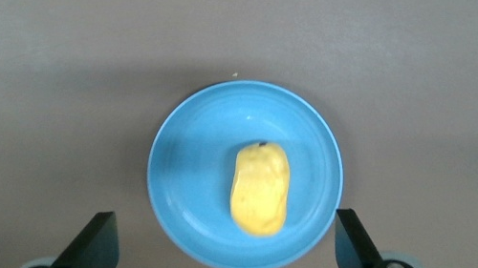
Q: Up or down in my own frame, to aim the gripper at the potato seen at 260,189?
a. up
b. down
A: b. down
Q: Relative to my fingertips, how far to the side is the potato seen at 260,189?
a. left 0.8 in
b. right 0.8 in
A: b. right 0.8 in
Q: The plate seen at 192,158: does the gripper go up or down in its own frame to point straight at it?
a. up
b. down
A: b. down
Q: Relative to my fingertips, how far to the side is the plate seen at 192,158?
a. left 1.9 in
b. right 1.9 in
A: a. left 1.9 in
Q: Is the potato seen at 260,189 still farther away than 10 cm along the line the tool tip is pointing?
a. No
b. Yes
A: b. Yes
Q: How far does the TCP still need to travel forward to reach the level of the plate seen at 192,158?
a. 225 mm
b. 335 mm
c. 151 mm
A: a. 225 mm
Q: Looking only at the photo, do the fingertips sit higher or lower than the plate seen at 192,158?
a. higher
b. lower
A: b. lower
